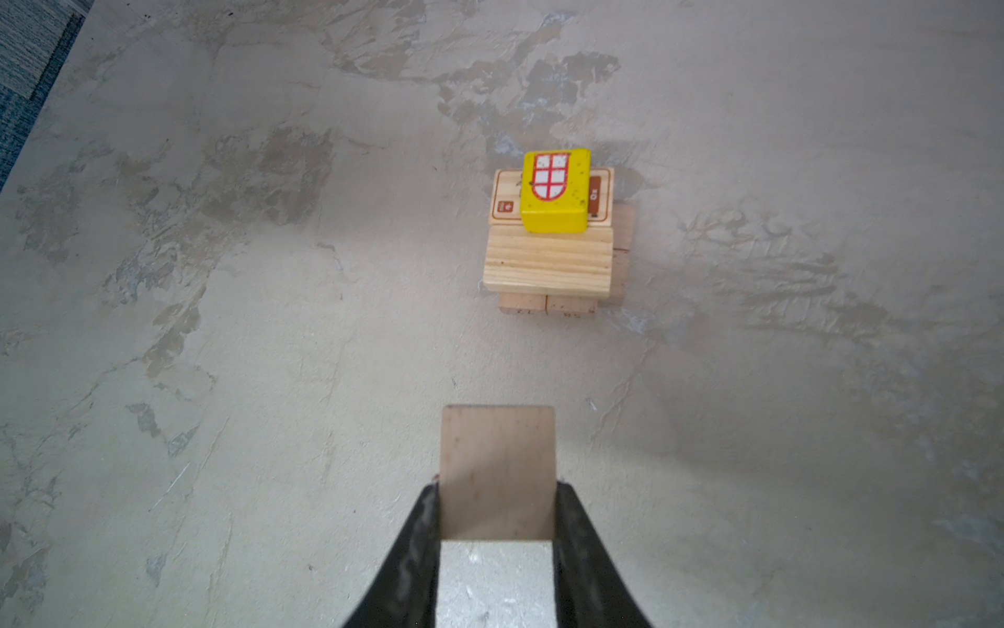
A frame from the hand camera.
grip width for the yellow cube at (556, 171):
29 mm
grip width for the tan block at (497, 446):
29 mm
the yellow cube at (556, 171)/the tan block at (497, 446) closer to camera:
The tan block
